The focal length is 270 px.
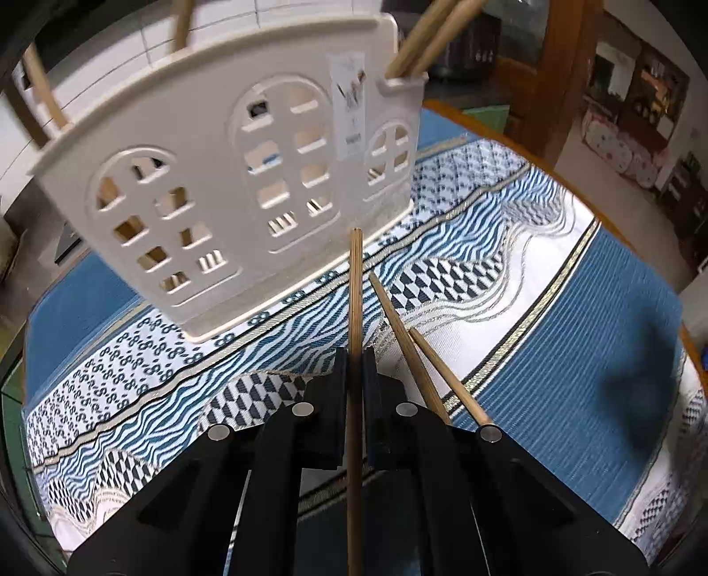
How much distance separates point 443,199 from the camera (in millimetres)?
209

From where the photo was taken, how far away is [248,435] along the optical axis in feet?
0.234

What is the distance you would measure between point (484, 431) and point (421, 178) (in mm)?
212

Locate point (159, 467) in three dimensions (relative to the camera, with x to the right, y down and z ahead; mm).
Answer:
(-117, 107, 103)

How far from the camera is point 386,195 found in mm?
163

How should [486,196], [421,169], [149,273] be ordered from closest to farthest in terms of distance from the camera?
1. [149,273]
2. [486,196]
3. [421,169]

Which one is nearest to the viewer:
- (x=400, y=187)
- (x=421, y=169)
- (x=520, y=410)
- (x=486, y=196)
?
(x=520, y=410)

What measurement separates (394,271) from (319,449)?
124 millimetres

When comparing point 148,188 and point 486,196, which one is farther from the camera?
point 486,196

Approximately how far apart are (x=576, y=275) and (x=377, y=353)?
0.563ft

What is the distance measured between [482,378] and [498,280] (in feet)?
0.227

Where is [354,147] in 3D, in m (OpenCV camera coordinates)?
(-0.001, -0.065, 0.116)

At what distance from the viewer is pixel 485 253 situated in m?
0.178

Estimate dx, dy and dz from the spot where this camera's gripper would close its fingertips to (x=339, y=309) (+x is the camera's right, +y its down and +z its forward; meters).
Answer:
(-0.010, -0.022, 0.028)

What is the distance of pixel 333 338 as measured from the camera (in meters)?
0.150

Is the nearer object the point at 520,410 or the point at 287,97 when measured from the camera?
the point at 287,97

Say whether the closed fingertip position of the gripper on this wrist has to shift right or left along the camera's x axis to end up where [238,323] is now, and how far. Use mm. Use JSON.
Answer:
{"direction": "left", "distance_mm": 72}

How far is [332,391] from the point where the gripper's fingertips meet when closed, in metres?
0.039

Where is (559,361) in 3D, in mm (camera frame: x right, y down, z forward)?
(129, 48, 134)

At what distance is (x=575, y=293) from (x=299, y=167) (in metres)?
0.204

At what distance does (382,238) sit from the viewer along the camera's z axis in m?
0.186

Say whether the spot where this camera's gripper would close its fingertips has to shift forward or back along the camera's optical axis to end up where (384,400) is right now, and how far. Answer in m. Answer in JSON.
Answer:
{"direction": "back", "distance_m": 0.043}

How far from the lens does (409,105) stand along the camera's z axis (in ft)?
0.386

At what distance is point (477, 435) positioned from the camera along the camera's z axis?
0.217 ft

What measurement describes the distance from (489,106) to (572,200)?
1.578 ft

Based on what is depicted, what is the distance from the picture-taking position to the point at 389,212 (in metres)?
0.179

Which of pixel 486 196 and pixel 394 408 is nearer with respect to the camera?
pixel 394 408
